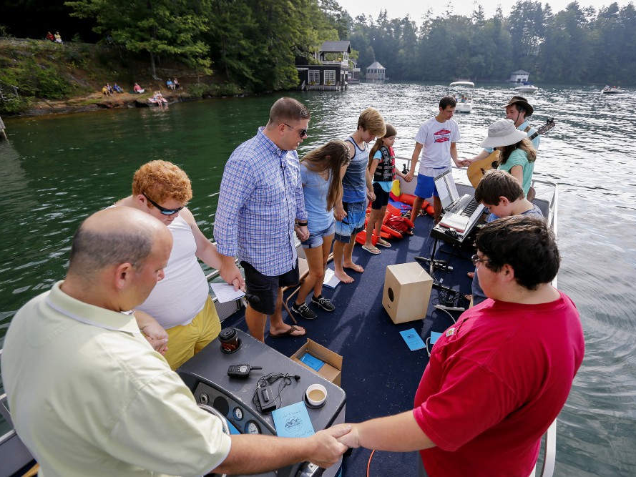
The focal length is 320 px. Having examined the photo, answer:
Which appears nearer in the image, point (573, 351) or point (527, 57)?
point (573, 351)

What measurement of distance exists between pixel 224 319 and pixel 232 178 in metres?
1.89

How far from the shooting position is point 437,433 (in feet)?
3.51

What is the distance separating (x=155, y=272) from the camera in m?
1.11

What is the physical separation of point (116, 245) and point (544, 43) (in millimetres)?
91776

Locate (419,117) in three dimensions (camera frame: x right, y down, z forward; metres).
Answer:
(7.42, -8.77, 23.02)

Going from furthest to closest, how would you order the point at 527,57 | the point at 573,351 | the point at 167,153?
the point at 527,57 → the point at 167,153 → the point at 573,351

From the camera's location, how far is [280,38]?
3467 centimetres

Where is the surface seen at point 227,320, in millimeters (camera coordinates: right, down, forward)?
(-969, 894, 3544)

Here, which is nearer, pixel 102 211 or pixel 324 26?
pixel 102 211

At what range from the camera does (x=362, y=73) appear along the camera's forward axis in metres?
70.7

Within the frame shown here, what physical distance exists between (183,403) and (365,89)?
49.0 m

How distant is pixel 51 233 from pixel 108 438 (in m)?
8.30

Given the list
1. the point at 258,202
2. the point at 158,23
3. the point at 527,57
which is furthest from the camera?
the point at 527,57

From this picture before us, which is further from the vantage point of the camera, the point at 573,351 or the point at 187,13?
the point at 187,13

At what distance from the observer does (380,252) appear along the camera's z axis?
4912 millimetres

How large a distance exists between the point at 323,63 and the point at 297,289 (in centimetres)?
4596

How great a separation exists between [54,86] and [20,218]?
17.9m

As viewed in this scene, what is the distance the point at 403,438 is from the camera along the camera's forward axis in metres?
1.15

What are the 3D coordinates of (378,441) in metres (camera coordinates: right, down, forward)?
(0.23, 0.79, 1.23)

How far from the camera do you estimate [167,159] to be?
12.0m

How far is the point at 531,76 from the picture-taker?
2469 inches

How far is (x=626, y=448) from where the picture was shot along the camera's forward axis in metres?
2.98
